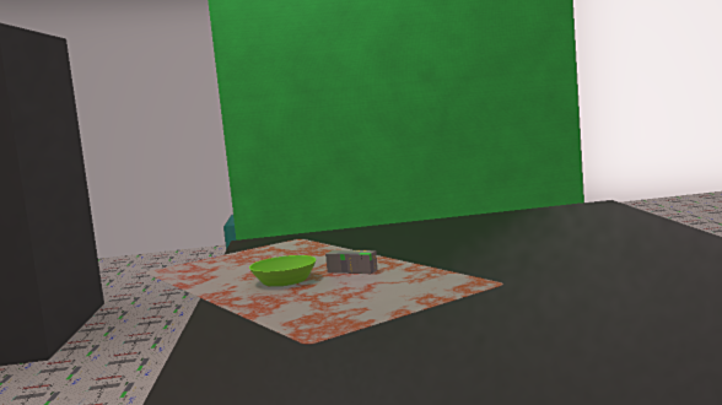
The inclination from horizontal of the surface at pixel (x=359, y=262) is 90°.
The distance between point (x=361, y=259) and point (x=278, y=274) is 11.2 cm.
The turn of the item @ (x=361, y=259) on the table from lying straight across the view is 28°.
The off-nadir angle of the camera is 82°.
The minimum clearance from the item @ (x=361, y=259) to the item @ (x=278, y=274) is 1.5 cm.
